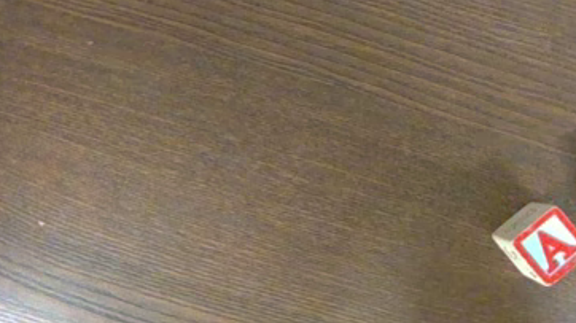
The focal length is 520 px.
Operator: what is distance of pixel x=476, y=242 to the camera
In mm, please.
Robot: About 283 mm from the camera.
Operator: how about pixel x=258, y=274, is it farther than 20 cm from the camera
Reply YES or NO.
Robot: YES
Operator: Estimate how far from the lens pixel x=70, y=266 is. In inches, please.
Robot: I'd estimate 11.8 in.
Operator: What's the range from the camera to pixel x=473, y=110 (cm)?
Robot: About 28.4 cm.
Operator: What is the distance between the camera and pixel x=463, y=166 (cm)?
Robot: The camera is 28.4 cm from pixel x=463, y=166.
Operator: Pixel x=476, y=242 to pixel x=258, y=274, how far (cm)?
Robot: Just about 12.3 cm.
